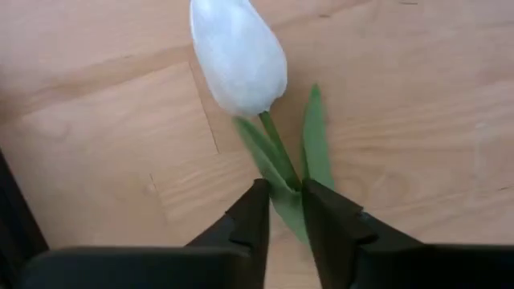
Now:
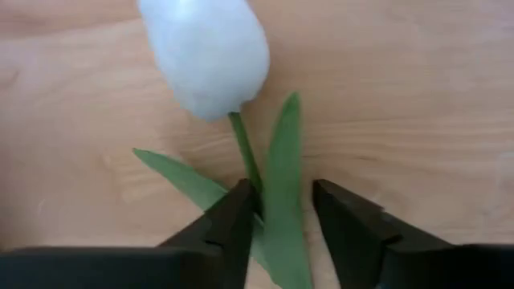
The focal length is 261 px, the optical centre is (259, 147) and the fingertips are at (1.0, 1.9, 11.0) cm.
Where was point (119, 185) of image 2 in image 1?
[163, 207]
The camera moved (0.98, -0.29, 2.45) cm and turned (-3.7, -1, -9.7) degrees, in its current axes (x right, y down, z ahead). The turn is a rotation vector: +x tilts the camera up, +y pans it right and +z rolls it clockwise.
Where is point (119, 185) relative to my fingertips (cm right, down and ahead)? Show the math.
In image 1: (163, 207)
Lens distortion: small
Without the rotation = (163, 207) rotated by (3.7, 1, 9.7) degrees = (162, 173)
Parallax in x = 162 - 119 = 43 px
Pixels from centre = 162 - 259 = -97 px
Depth = (focal length * move right - pixels from centre * move ahead) / parallax = (261 * 0.98 - (-97) * 2.45) / 43 = (255.78 - (-237.65)) / 43 = 493.43 / 43 = 11.5 cm
Right of the camera = (x - centre x) * depth / focal length = (119 - 259) * 11.5 / 261 = -6.2 cm
Down from the camera = (y - centre y) * depth / focal length = (185 - 147) * 11.5 / 261 = 1.7 cm
Offset = (right, down, depth) - fingertips = (-6.2, 1.7, 11.5) - (1.0, 1.9, 11.0) = (-7.2, -0.2, 0.5) cm
If I closed now, would that point be between the fingertips? no
